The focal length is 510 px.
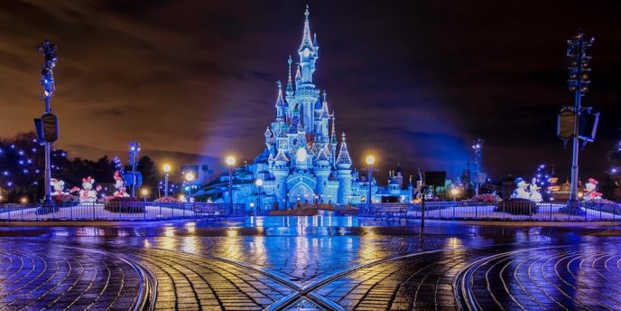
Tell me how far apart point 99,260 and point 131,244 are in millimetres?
3932

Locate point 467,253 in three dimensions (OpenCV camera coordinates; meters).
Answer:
(3.98, 2.49, 12.97)

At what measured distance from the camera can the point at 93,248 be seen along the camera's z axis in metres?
14.4

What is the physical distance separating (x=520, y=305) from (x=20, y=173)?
86.6m

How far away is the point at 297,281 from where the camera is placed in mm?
8719

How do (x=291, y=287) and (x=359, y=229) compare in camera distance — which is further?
(x=359, y=229)

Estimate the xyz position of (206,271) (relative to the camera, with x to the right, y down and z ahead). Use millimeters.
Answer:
(-2020, 2248, 9883)

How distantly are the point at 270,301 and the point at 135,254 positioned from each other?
676cm

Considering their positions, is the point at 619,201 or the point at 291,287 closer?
the point at 291,287

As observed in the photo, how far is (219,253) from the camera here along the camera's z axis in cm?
1288

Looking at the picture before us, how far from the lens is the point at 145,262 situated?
11188 mm

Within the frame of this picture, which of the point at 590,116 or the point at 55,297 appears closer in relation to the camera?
the point at 55,297

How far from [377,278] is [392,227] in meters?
15.9

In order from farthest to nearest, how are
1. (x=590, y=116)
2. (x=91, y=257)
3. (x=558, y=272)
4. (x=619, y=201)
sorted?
(x=619, y=201)
(x=590, y=116)
(x=91, y=257)
(x=558, y=272)

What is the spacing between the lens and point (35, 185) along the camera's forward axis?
242 feet

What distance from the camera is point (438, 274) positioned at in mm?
9656

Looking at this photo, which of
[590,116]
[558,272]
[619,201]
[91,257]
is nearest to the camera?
[558,272]

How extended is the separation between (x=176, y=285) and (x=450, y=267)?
556 centimetres

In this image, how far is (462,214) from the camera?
3119 cm

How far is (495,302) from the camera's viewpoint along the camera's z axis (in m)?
7.17

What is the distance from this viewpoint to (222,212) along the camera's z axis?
36.2 meters

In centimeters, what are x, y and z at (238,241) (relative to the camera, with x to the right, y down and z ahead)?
(-228, 274, 1622)

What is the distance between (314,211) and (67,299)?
140 feet
